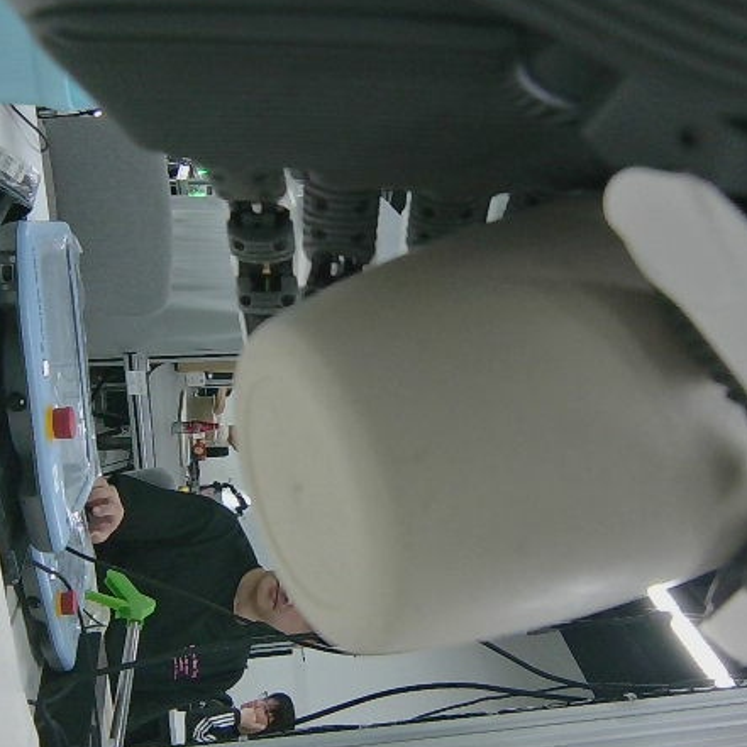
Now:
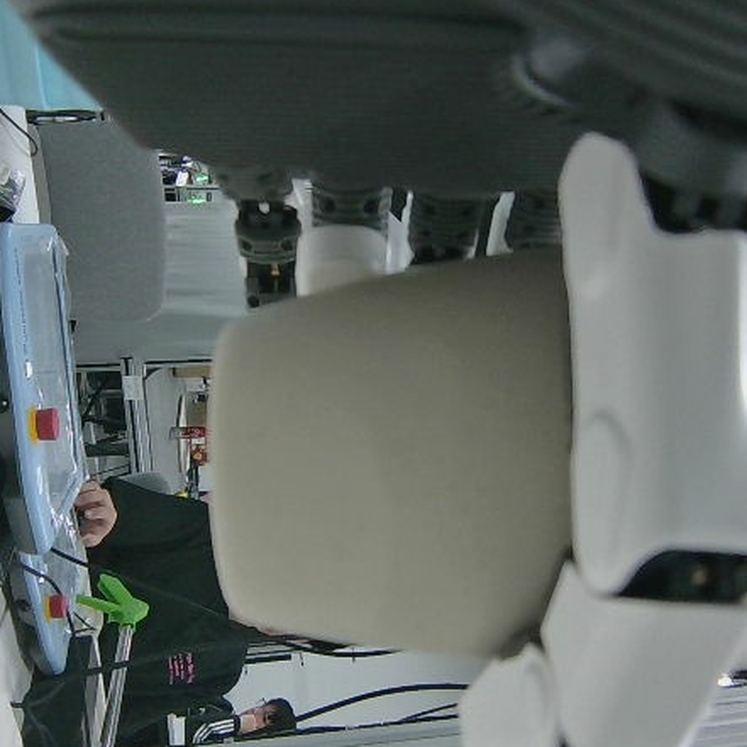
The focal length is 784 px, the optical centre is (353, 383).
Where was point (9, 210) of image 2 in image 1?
[25, 208]
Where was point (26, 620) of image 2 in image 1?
[37, 617]
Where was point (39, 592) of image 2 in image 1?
[51, 588]
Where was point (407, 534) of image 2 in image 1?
[523, 566]
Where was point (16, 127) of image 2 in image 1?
[27, 124]
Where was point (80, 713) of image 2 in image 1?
[90, 710]
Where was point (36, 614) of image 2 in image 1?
[47, 610]
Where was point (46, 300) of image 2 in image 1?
[61, 298]
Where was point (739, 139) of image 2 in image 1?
on the gripper
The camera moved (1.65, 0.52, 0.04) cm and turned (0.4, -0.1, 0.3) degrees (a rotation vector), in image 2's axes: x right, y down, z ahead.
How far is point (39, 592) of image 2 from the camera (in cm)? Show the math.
In image 1: (51, 588)
Lens distortion: small
With the camera's turn undone = (51, 588) rotated by (-0.4, 0.1, -0.3) degrees = (53, 595)
Parallax in x = 53 - 39 = 14 px
Pixels from centre = 53 - 353 = -300 px
Depth = (focal length * move right - pixels from centre * move ahead) / parallax = (784 * 1.65 - (-300) * 0.04) / 14 = (1293.6 - (-12)) / 14 = 1305.6 / 14 = 93.3 cm
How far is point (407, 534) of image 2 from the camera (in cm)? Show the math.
In image 1: (523, 566)
Lens distortion: small
With the camera's turn undone = (523, 566) rotated by (-0.4, 0.1, -0.3) degrees = (526, 571)
Parallax in x = 526 - 407 = 119 px
Pixels from centre = 526 - 353 = 173 px
Depth = (focal length * move right - pixels from centre * move ahead) / parallax = (784 * 1.65 - 173 * 0.04) / 119 = (1293.6 - 6.92) / 119 = 1286.68 / 119 = 10.8 cm
